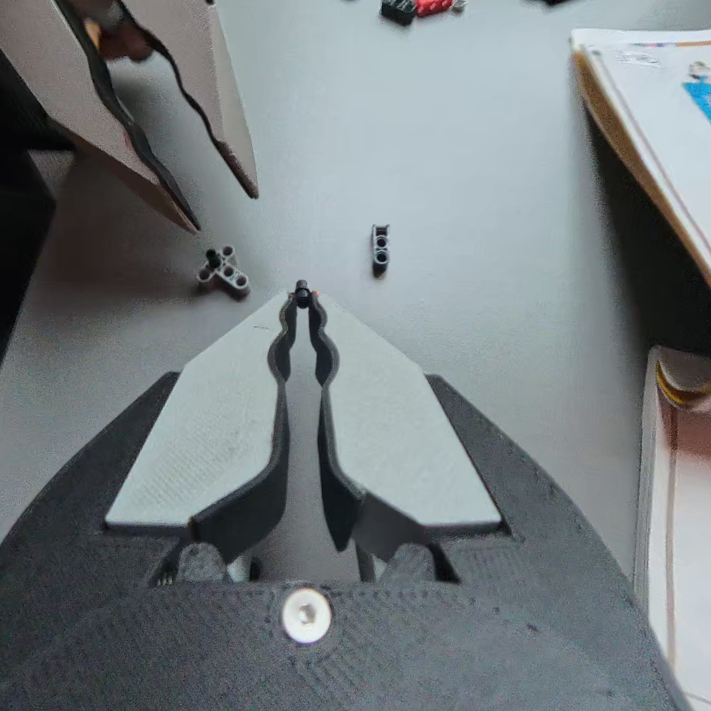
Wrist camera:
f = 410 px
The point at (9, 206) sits 18 cm from the camera.
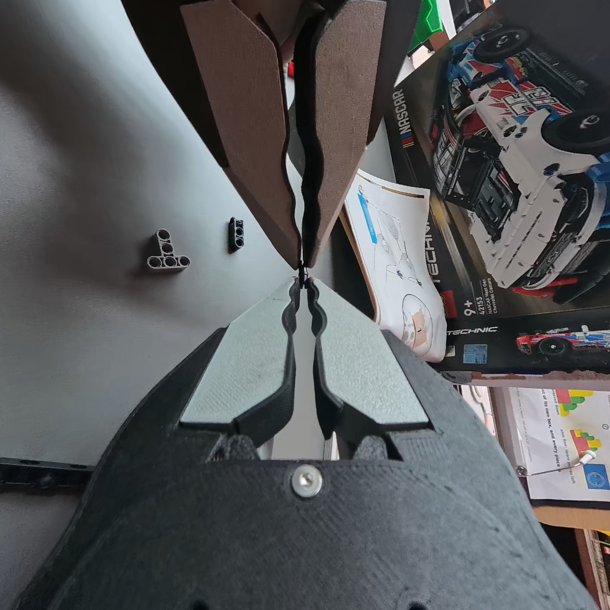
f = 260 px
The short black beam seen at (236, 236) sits 18 cm from the camera.
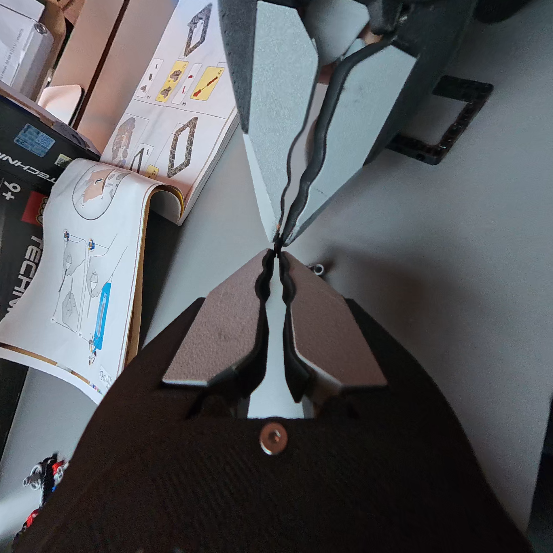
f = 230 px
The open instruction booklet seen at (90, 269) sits 24 cm from the camera.
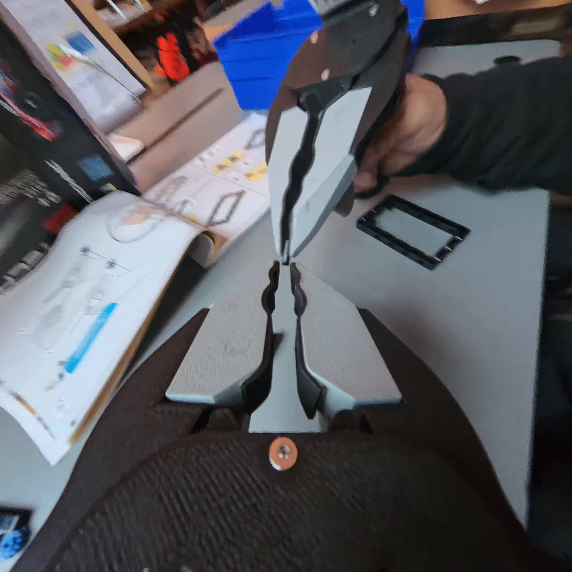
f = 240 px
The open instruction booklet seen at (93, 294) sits 24 cm from the camera.
